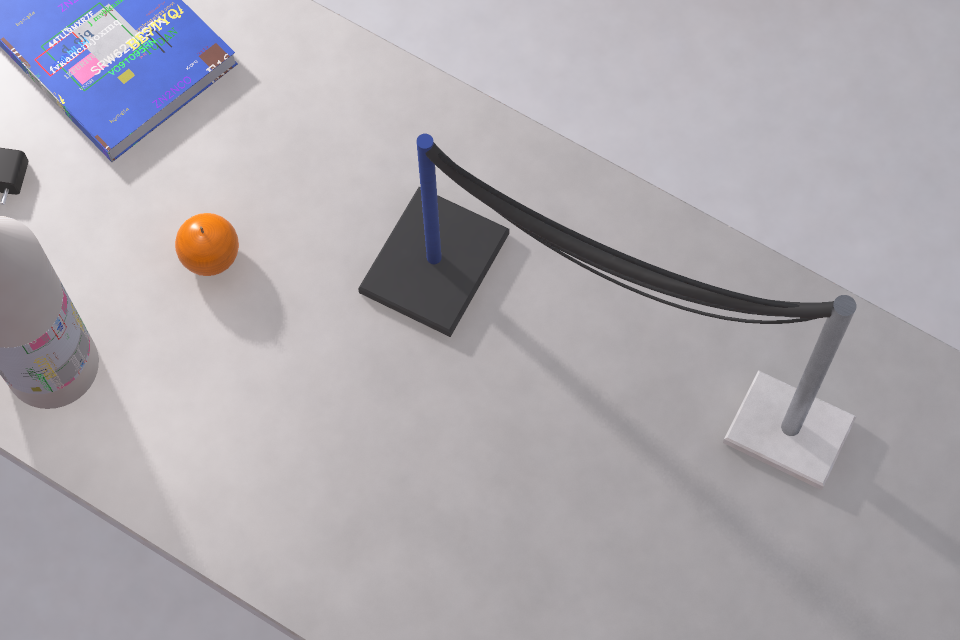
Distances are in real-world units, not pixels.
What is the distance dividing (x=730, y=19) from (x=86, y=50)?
107.7 centimetres

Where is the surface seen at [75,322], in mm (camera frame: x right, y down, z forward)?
(-359, 2, 1643)

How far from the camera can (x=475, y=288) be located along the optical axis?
68.92 inches

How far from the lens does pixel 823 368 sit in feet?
5.017

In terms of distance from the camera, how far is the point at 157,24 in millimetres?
1852

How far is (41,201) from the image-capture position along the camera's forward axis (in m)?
1.804

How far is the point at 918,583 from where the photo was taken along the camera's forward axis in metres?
1.651

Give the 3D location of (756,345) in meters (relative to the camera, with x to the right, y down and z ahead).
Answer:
(0.260, 0.024, 1.739)

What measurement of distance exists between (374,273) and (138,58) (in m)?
0.332

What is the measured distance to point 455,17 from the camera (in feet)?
8.564

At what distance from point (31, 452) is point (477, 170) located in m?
0.503

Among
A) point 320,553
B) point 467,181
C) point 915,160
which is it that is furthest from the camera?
point 915,160

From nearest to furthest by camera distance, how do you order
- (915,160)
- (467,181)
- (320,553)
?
(467,181) → (320,553) → (915,160)

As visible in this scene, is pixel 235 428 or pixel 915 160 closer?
pixel 235 428

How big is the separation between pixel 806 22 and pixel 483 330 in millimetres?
1058

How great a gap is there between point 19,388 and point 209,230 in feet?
0.742

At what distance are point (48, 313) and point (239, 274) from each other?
0.249m

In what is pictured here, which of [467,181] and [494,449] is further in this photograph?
[494,449]

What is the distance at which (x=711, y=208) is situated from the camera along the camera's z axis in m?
2.493

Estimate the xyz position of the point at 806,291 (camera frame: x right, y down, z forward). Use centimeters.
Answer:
(31.1, -2.7, 176.0)

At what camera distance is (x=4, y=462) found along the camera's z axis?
7.761ft

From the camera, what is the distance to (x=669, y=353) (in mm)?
1737
